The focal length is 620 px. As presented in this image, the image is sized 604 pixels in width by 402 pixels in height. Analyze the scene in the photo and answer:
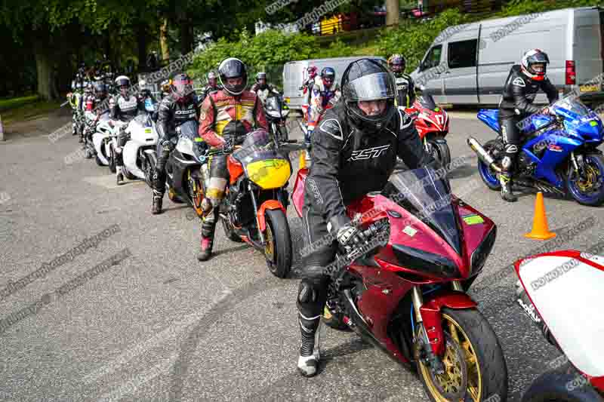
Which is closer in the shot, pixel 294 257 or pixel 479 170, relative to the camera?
pixel 294 257

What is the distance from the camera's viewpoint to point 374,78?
11.4 feet

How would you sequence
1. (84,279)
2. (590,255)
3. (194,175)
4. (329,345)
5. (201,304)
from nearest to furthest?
(590,255) → (329,345) → (201,304) → (84,279) → (194,175)

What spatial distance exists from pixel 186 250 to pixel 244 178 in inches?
53.5

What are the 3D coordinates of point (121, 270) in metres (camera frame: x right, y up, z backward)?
(-1.94, -0.75, -6.70)

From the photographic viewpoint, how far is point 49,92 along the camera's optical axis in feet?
129

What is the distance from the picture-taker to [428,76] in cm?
1889

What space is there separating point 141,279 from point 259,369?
2.54 metres

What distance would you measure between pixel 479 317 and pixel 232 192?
3927mm

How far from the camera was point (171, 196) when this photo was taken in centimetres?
948

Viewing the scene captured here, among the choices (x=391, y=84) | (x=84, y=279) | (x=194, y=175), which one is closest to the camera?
(x=391, y=84)

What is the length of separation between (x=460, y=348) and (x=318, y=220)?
3.78 ft

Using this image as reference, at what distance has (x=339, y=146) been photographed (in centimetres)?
361

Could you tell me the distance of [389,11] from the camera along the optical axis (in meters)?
30.2

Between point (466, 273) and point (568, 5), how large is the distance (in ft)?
68.2

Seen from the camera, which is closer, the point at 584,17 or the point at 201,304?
the point at 201,304

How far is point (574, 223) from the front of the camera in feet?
22.5

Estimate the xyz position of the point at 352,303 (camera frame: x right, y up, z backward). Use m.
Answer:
(0.31, -0.63, -3.81)

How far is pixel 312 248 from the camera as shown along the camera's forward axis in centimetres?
377

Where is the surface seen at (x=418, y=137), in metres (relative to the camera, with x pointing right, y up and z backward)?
(0.73, 0.40, -3.92)

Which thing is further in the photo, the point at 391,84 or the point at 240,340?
the point at 240,340

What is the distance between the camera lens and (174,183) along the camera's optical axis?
829cm

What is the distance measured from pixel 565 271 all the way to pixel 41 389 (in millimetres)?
3380
